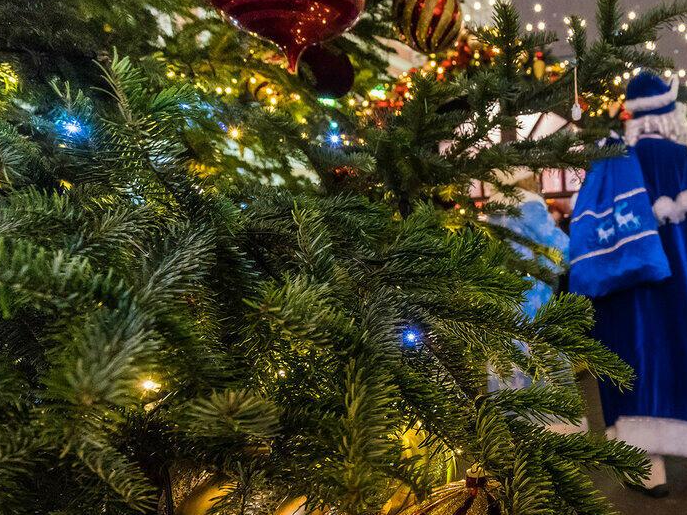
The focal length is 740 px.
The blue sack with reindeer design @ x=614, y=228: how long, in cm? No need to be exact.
67 cm
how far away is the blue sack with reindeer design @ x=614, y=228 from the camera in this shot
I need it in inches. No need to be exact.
126 in
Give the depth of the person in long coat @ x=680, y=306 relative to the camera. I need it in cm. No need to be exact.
328 cm
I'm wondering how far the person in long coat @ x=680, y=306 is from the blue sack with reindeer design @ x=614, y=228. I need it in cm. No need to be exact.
47 cm
